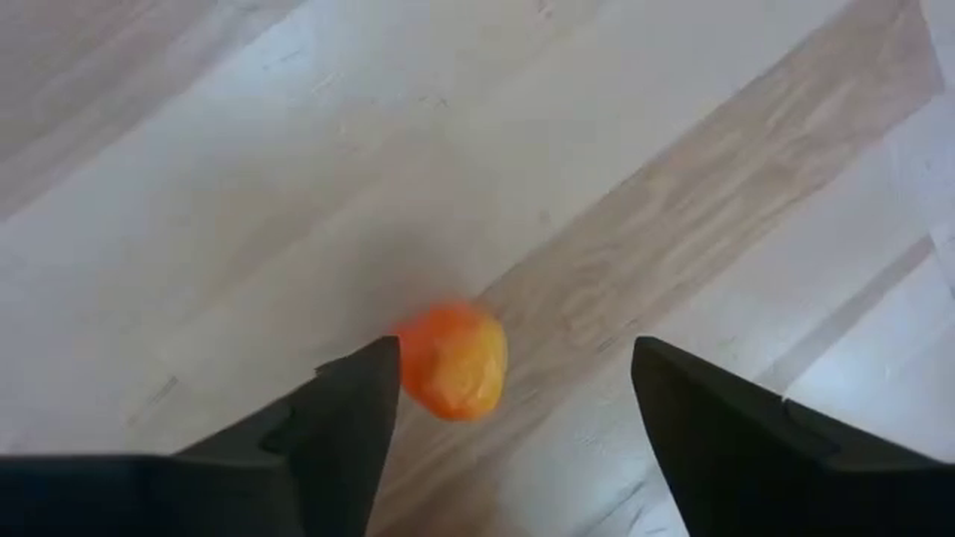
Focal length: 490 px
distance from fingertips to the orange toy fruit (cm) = 2
